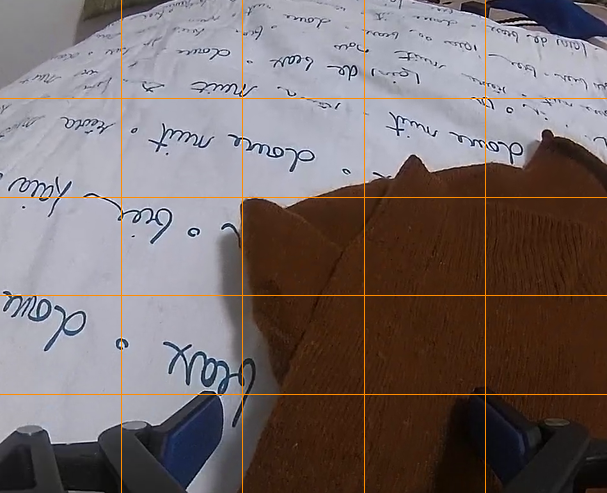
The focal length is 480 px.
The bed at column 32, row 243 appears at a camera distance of 20 centimeters.
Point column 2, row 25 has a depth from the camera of 70 centimeters.
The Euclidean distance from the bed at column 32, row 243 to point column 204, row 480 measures 14 centimeters.
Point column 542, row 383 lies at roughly 15 centimeters from the camera.
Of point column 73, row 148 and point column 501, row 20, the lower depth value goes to point column 73, row 148.
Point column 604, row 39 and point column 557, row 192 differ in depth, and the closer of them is point column 557, row 192.
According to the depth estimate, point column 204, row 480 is 13 centimeters from the camera.
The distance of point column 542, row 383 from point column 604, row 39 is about 99 centimeters.
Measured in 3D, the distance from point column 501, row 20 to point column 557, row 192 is 76 centimeters.
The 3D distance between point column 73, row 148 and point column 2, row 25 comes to 72 centimeters.
